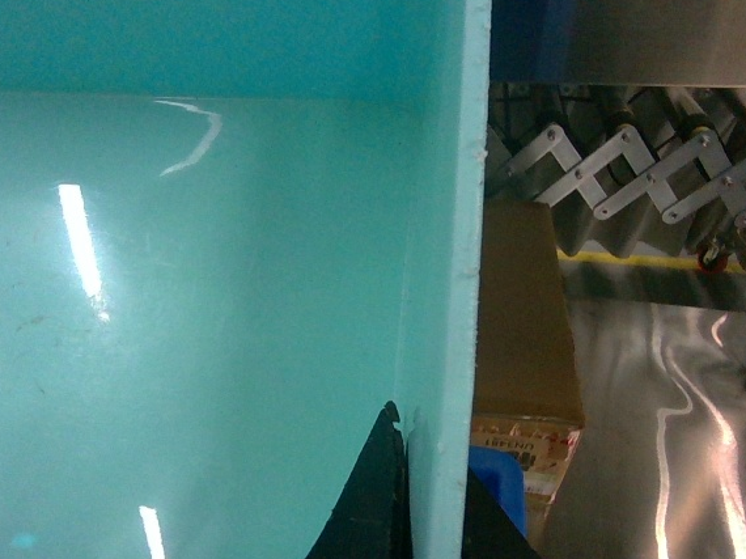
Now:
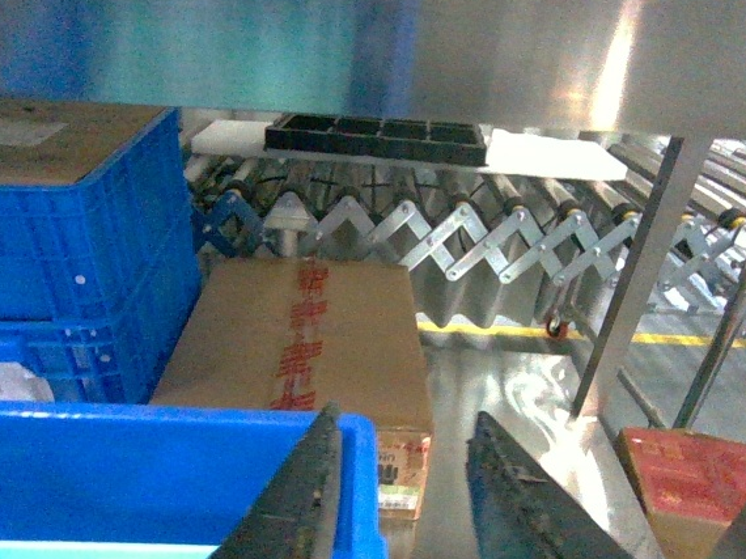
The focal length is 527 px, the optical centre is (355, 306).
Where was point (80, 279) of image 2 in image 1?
hidden
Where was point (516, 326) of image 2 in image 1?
[661, 256]
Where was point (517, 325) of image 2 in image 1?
[662, 254]
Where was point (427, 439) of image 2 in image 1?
[575, 432]
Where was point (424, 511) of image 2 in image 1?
[559, 497]
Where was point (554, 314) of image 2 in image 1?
[712, 244]
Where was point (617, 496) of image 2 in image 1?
out of view
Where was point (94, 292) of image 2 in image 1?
hidden
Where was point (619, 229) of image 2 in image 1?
out of view
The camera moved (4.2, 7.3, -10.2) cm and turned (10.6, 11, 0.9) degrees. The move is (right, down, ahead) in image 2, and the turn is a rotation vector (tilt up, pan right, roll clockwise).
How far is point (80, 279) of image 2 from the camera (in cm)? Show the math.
Match in image 1: hidden, so can't triangulate
Depth ≈ 56.9 cm
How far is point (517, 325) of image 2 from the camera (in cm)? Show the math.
Match in image 1: (662, 254)
Lens distortion: small
Without the rotation = (662, 254) rotated by (-10.6, -11, -0.9) degrees = (538, 349)
Shift in y = 349 - 325 = 24 px
Pixels from centre = 349 - 306 = 43 px
Depth = (focal length × move down - pixels from centre × move ahead) / shift = (527 × 7.3 - 43 × (-10.2)) / 24 = (3847.1 - (-438.6)) / 24 = 4285.7 / 24 = 178.6 cm
